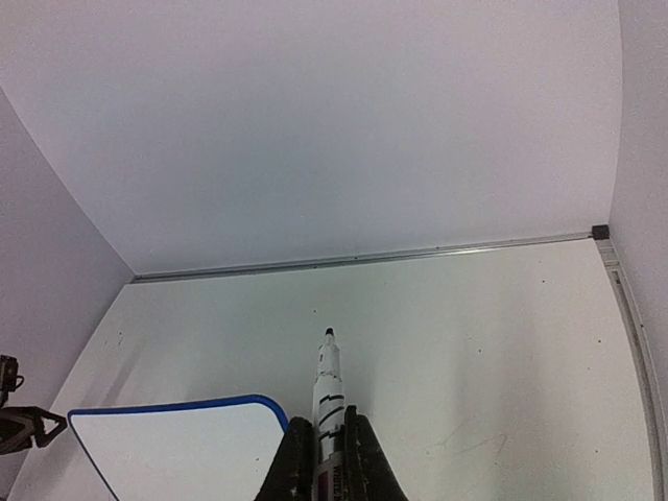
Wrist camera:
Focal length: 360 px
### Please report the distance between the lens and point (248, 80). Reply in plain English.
The photo places point (248, 80) at a depth of 473 mm.

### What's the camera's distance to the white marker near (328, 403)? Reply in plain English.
The camera is separated from the white marker near (328, 403) by 98 mm.

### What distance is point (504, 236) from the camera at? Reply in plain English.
The range from the camera to point (504, 236) is 551 mm.

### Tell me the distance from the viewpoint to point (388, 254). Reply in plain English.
From where the picture was taken, point (388, 254) is about 630 mm away.

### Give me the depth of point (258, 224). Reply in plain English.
Measured from the camera, point (258, 224) is 681 mm away.

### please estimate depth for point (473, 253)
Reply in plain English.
The distance from the camera to point (473, 253) comes out to 549 mm.

